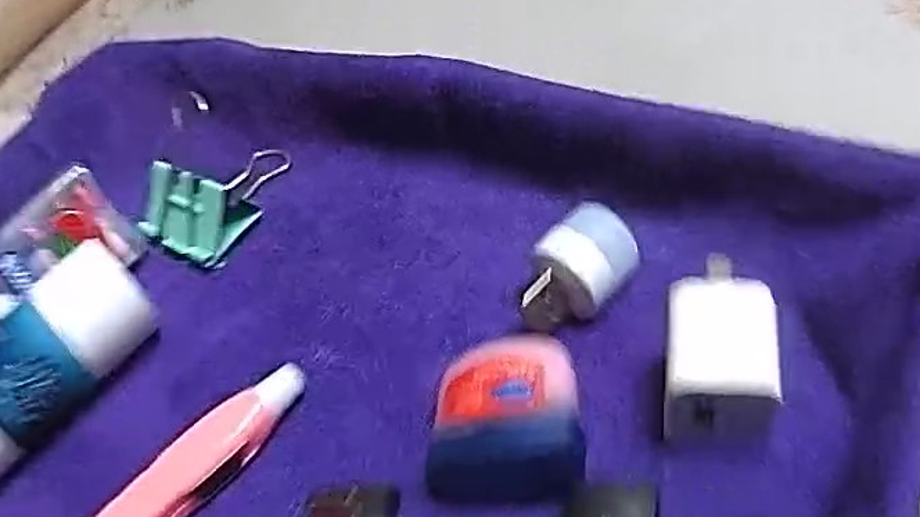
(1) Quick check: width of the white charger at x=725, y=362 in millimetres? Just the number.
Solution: 25
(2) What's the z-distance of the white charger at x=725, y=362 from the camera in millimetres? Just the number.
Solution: 177
